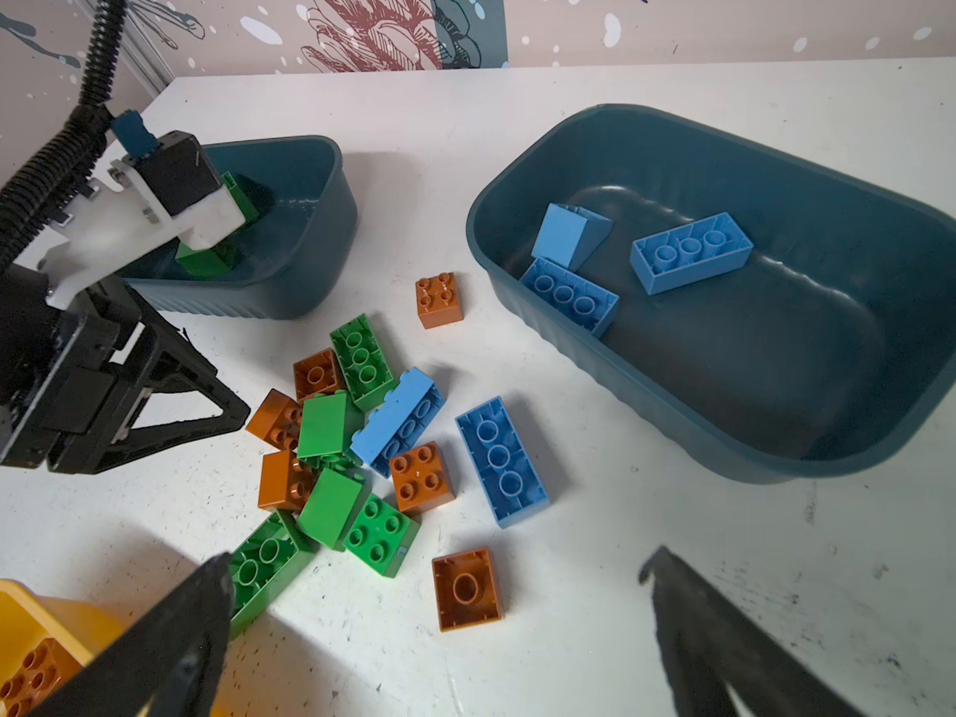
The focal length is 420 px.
end effector to the brown lego at x=464, y=577 axial (cm) = 8.4
fingertip distance (the blue lego at x=505, y=470) (cm) = 16.1
left or right the brown lego at x=464, y=577 = right
